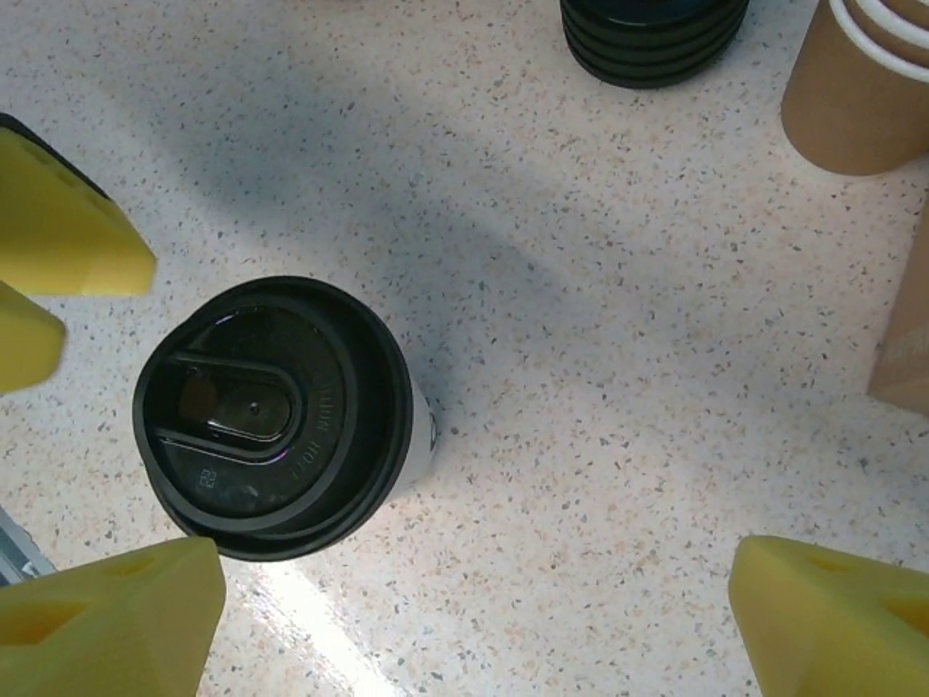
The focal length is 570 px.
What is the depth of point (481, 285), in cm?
29.1
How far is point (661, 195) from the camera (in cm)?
28.5
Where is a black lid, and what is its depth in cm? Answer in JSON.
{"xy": [272, 410], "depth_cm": 16.5}
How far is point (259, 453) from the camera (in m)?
0.162
